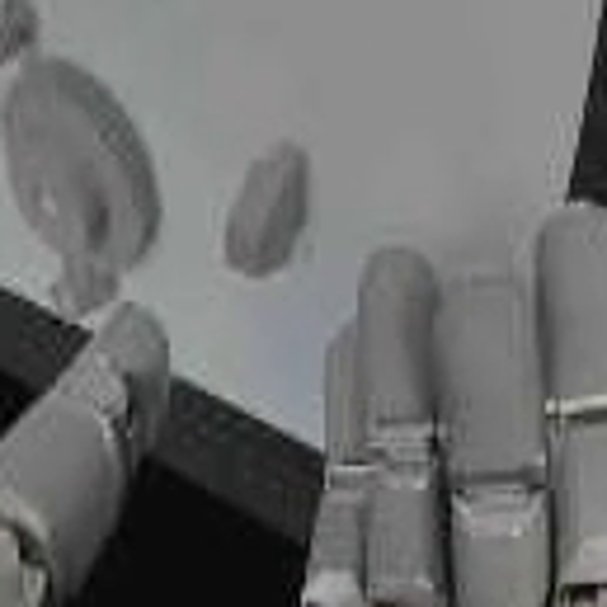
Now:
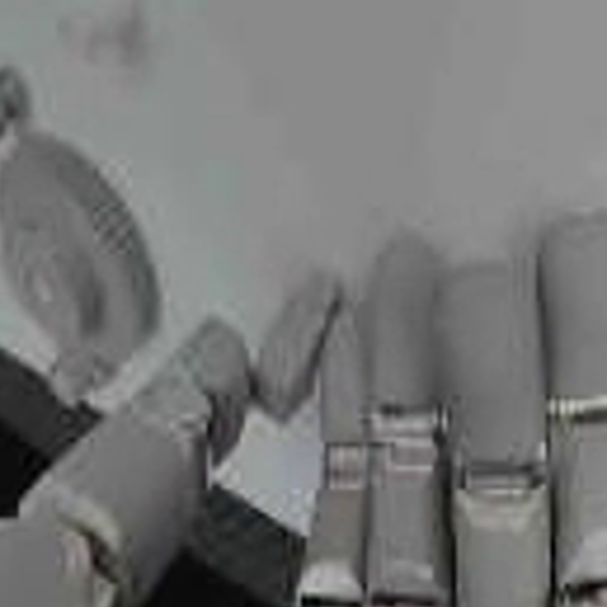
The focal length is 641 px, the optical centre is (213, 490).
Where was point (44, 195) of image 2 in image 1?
[52, 108]
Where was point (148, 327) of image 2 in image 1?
[147, 239]
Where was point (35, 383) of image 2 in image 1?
[33, 311]
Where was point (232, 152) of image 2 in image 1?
[231, 56]
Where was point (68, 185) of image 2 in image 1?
[75, 98]
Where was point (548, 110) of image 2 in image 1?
out of view
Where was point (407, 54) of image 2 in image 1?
out of view
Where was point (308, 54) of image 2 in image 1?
out of view
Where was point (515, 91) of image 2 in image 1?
out of view
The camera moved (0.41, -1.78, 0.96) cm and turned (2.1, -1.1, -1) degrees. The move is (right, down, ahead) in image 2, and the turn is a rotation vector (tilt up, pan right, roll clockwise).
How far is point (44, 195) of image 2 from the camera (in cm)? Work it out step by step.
Same point in image 1: (52, 108)
Lens distortion: too large to triangulate
Depth by eye: about 16.3 cm
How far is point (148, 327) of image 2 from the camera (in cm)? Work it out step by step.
Same point in image 1: (147, 239)
Lens distortion: too large to triangulate
Depth by eye: about 18.6 cm
